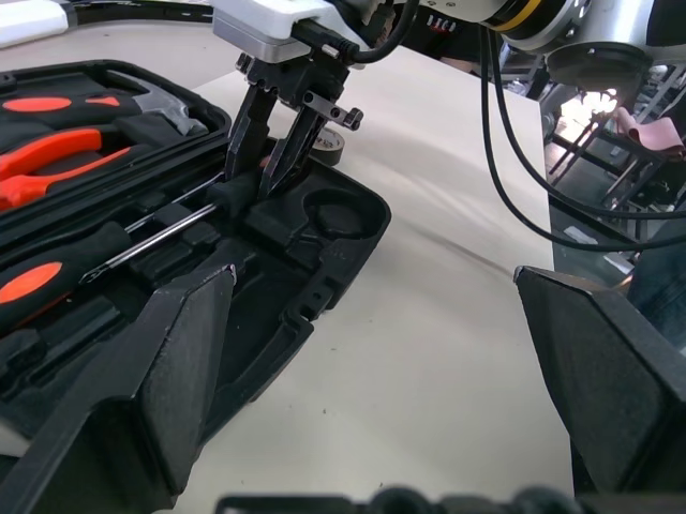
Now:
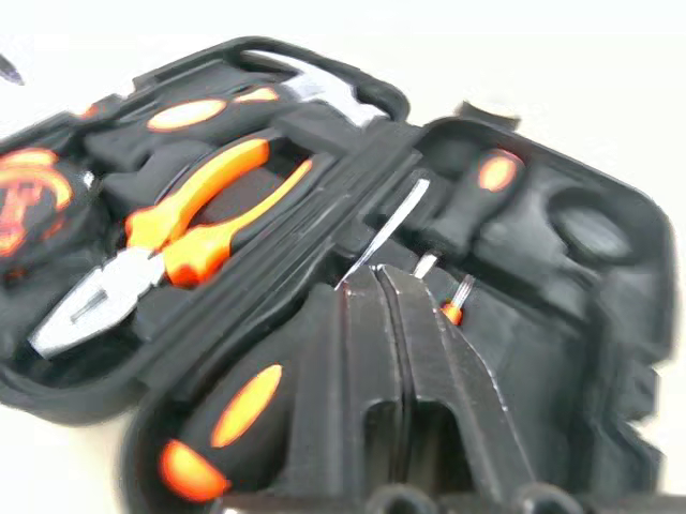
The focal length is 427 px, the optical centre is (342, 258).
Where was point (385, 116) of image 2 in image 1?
[204, 128]
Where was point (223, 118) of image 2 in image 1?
[68, 111]
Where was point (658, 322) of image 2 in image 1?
[355, 269]
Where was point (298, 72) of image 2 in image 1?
[146, 91]
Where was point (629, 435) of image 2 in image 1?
[297, 319]
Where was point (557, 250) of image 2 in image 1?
[306, 225]
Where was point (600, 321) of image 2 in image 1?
[317, 266]
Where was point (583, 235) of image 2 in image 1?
[329, 218]
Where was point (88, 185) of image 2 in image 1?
out of view
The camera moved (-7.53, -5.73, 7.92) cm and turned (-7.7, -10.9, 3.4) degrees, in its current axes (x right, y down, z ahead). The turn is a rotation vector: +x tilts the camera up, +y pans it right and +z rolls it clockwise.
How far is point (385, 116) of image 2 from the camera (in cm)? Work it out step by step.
Match in image 1: (204, 128)
Lens distortion: small
With the camera's turn undone = (204, 128) rotated by (7.7, 10.9, -3.4) degrees = (276, 76)
Disparity in x = 276 - 385 = -109 px
Pixels from centre = 276 - 342 = -66 px
Depth = (focal length * move right - pixels from centre * move ahead) / disparity = (427 * (-7.53) - (-66) * 7.92) / (-109) = (-3215.31 - (-522.72)) / (-109) = -2692.59 / (-109) = 24.7 cm
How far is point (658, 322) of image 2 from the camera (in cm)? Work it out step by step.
Match in image 1: (355, 269)
Lens distortion: small
With the camera's turn undone = (355, 269) rotated by (7.7, 10.9, -3.4) degrees = (437, 208)
Disparity in x = 437 - 658 = -221 px
Pixels from centre = 437 - 342 = 95 px
Depth = (focal length * move right - pixels from centre * move ahead) / disparity = (427 * (-7.53) - 95 * 7.92) / (-221) = (-3215.31 - 752.4) / (-221) = -3967.71 / (-221) = 18.0 cm
